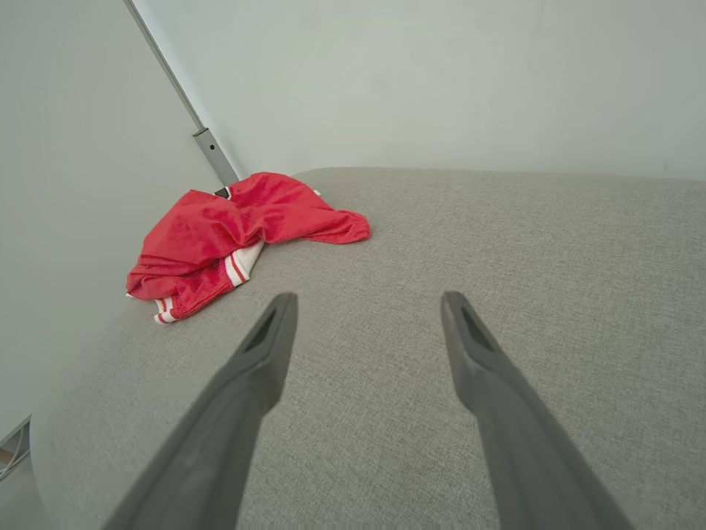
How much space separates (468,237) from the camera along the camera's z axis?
0.923 ft

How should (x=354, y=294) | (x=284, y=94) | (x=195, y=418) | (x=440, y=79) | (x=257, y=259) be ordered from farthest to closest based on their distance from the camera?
(x=284, y=94), (x=440, y=79), (x=257, y=259), (x=354, y=294), (x=195, y=418)

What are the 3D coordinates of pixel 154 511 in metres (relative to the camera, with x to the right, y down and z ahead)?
(-0.029, 0.036, 0.054)

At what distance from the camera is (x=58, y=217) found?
76.5 cm

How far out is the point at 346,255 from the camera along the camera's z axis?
1.043 ft

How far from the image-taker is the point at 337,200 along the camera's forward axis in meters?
0.421

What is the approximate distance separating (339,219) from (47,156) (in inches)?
28.65

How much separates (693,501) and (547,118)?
436mm

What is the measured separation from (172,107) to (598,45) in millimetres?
869

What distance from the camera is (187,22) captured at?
73.4 centimetres

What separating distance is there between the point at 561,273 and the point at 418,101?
0.405m

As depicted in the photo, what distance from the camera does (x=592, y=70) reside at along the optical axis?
37.5cm

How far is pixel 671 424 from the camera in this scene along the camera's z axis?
0.143 m

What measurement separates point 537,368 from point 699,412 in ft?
0.223

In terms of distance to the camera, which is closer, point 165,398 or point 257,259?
point 165,398

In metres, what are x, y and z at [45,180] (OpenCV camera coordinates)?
(-0.611, -0.168, 0.739)

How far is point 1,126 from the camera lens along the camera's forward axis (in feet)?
2.211

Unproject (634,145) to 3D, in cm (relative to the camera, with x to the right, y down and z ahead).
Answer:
(33.2, -14.1, 39.5)

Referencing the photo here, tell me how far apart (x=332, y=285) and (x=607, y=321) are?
0.188 meters

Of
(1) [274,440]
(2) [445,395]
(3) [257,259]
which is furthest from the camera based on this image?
(3) [257,259]

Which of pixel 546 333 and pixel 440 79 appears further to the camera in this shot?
pixel 440 79

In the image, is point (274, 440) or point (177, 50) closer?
point (274, 440)

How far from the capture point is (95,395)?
1.083 ft
